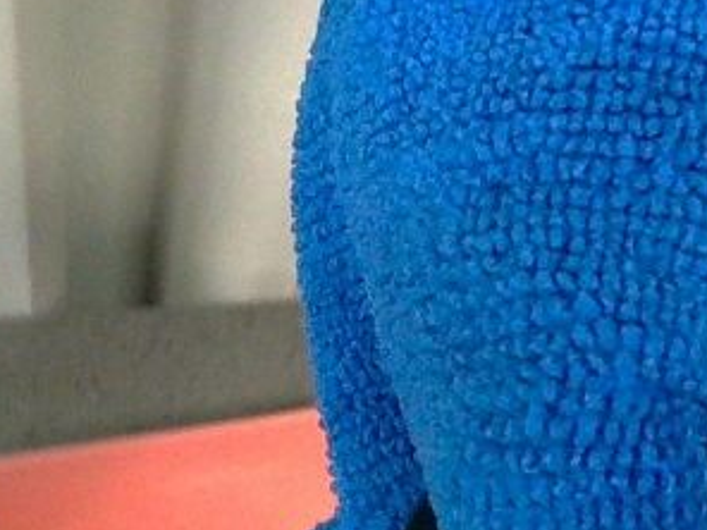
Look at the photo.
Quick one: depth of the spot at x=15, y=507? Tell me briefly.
Its depth is about 0.342 m.
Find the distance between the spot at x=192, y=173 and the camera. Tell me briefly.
Close to 0.493 m.
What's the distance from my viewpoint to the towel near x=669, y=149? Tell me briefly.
Approximately 0.072 m.
